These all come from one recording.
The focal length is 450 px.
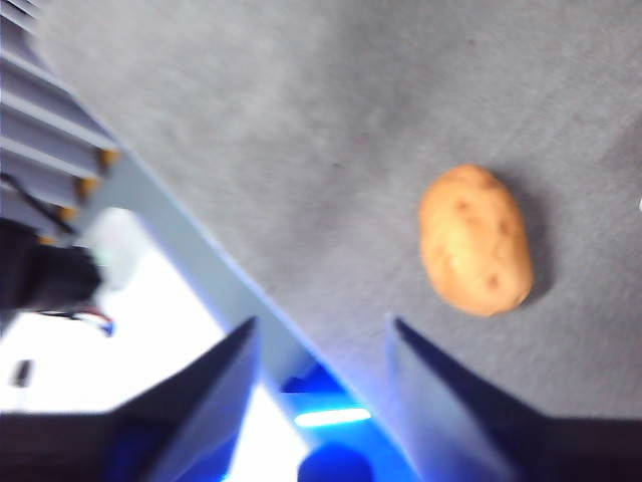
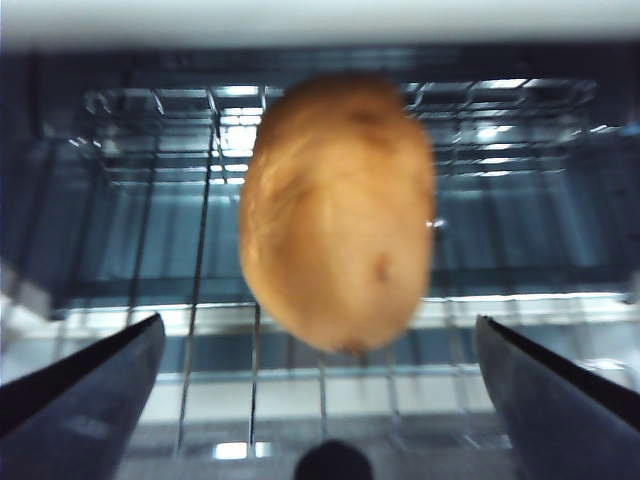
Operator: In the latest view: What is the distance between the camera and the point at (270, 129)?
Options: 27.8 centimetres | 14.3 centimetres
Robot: 14.3 centimetres
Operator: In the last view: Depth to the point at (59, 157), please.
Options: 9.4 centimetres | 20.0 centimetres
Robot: 20.0 centimetres
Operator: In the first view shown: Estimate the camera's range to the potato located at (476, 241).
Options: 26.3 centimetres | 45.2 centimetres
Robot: 26.3 centimetres
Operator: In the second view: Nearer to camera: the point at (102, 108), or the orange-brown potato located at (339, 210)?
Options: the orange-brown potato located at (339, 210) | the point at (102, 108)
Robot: the orange-brown potato located at (339, 210)
